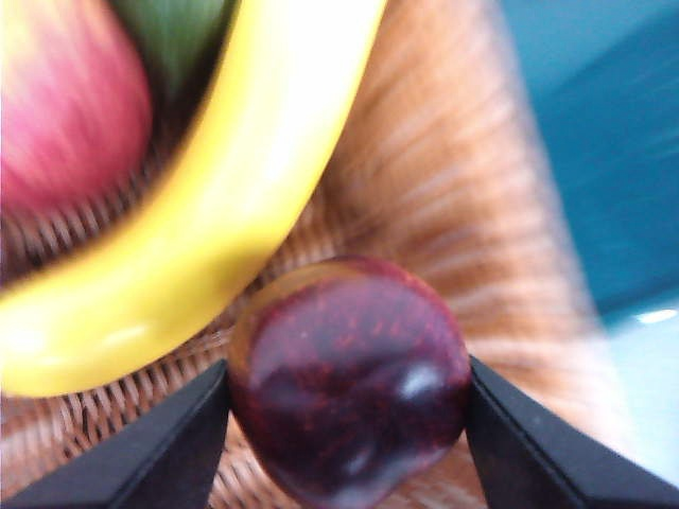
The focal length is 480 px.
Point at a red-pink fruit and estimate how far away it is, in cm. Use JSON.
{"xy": [64, 101], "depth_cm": 12.2}
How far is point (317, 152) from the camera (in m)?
0.145
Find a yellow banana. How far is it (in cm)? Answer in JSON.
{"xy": [203, 212], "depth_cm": 14.0}
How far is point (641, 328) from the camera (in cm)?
21.0
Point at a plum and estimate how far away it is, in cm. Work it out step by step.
Pixel: (350, 383)
Edges: (248, 442), (449, 313)
Size in the image = sqrt((449 - 248)**2 + (442 - 313)**2) = 239 px
Real size ~ 5.1 cm
Distance from the camera = focal length * real size / size in the image = 480 * 5.1 / 239 = 10.2 cm
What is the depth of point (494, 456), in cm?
9.9
